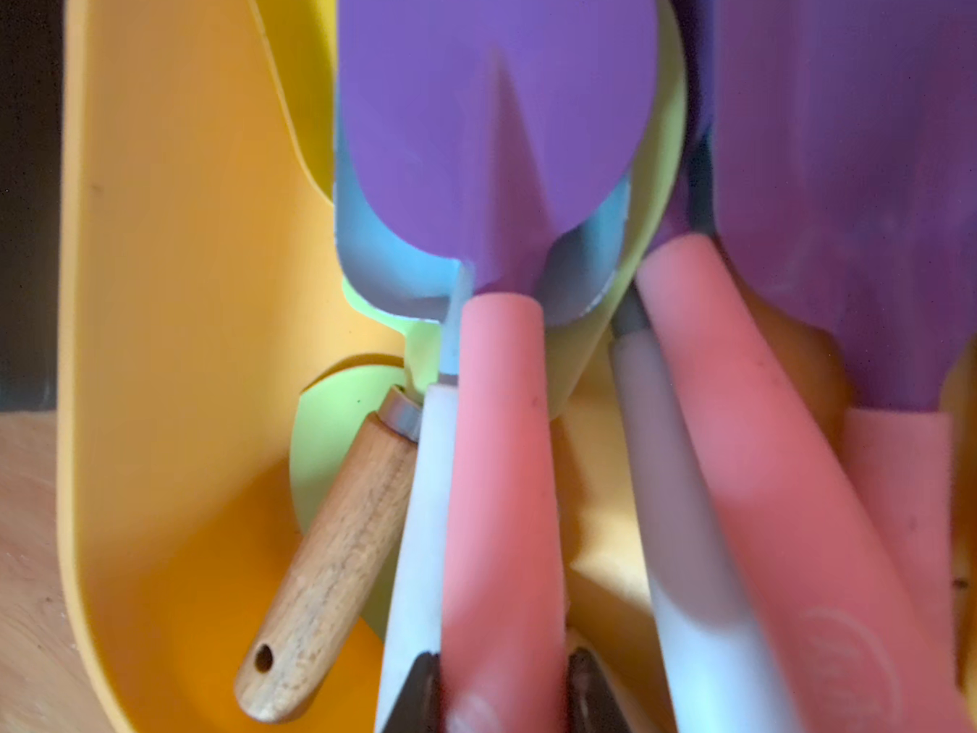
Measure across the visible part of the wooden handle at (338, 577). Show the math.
Actual size ~ 2.3 cm
Edge pixels: (295, 555), (368, 593)
Size in the image = sqrt((368 - 295)**2 + (593 - 555)**2) = 82 px
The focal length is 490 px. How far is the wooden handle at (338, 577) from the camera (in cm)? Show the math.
Distance = focal length * actual size / size in the image = 490 * 2.3 / 82 = 13.7 cm
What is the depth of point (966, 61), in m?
0.094
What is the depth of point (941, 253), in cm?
10.1
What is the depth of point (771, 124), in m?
0.103
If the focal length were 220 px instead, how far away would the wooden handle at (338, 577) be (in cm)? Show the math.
Distance = focal length * actual size / size in the image = 220 * 2.3 / 82 = 6.2 cm
